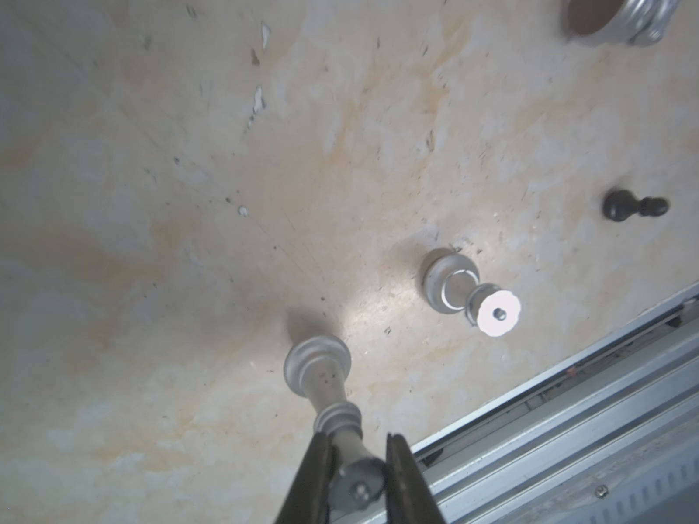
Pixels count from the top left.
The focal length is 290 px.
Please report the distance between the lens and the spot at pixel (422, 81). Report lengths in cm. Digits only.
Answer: 12.9
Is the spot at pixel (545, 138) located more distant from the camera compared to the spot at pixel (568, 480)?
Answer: No
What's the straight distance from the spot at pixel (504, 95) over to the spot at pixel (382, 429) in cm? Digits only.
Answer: 17.2
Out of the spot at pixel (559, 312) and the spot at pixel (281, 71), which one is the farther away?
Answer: spot at pixel (559, 312)
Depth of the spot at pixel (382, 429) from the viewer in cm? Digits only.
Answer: 16.7
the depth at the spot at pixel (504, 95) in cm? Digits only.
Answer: 13.6
